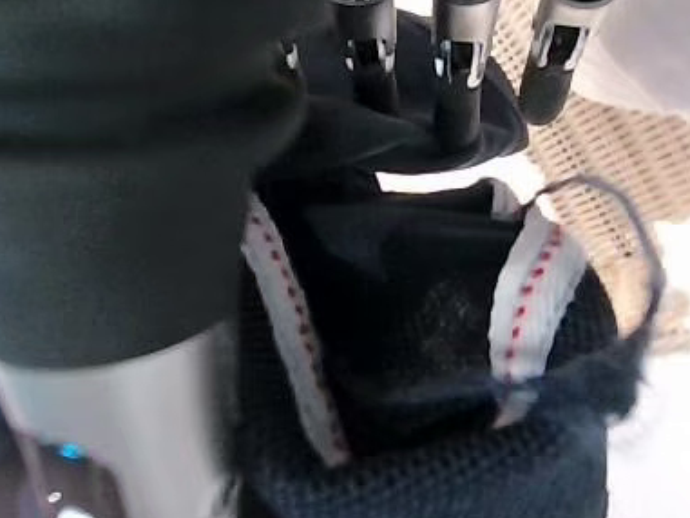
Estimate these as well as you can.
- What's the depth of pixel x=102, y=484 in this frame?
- About 80 mm.
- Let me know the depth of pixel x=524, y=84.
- About 157 mm.
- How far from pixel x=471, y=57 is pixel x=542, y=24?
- About 20 mm.
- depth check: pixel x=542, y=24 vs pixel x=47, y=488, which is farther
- Pixel x=542, y=24.
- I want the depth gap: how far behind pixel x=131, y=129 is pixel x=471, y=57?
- About 91 mm.
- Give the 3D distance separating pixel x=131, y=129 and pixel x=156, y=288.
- About 19 mm.
